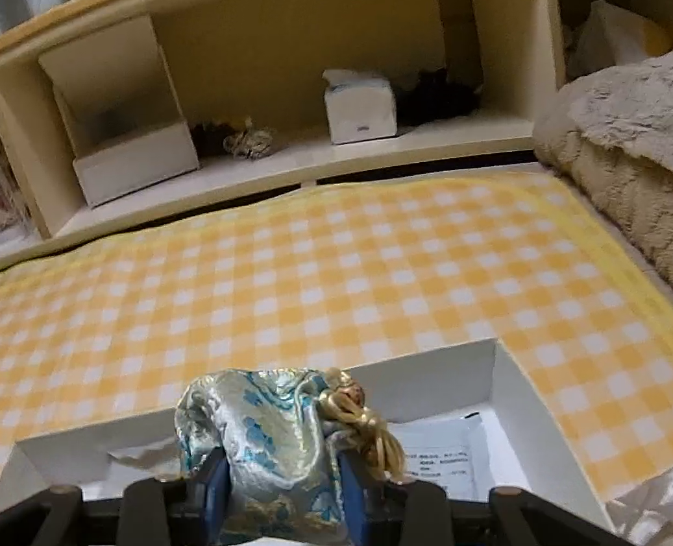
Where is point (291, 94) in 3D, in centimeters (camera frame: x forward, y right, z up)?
(76.1, -6.8, 29.8)

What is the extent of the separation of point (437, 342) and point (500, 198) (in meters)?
0.23

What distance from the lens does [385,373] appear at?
0.27 m

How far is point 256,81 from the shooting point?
743 mm

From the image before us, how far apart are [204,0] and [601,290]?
2.055 feet

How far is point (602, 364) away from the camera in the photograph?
0.30 m

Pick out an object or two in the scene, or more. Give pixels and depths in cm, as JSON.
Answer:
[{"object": "brocade pouch", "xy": [272, 441], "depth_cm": 12.0}]

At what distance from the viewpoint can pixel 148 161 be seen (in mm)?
644

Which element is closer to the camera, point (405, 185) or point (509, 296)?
point (509, 296)

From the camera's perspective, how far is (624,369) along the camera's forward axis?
290 millimetres

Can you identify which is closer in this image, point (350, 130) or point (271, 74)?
point (350, 130)

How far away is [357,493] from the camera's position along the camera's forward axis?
9.8 centimetres

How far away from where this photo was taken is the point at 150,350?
382 millimetres

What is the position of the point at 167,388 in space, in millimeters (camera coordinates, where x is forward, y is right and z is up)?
(343, -129, -87)

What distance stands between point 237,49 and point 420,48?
30.2 cm

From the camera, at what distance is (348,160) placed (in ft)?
1.93

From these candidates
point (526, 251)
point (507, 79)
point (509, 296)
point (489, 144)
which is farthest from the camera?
point (507, 79)

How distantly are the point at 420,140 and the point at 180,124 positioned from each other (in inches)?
13.09
